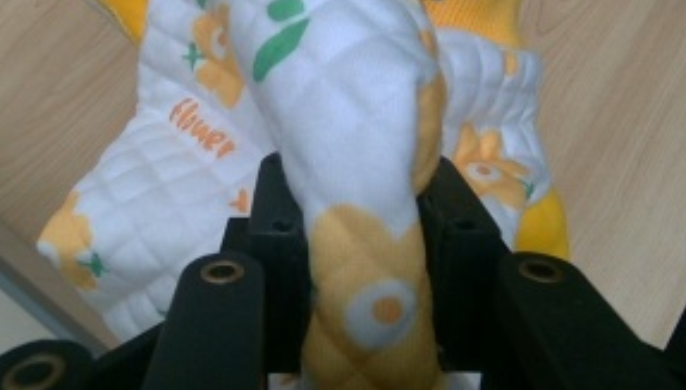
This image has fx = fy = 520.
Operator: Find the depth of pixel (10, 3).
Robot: 0.304 m
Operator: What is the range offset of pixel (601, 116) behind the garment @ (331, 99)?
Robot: 0.220 m
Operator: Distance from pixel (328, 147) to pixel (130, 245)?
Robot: 0.048 m
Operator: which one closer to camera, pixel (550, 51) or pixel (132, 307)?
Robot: Pixel (132, 307)
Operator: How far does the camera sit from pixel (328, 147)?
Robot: 0.080 m
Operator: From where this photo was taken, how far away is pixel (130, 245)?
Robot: 0.101 m
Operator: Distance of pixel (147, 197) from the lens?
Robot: 0.107 m
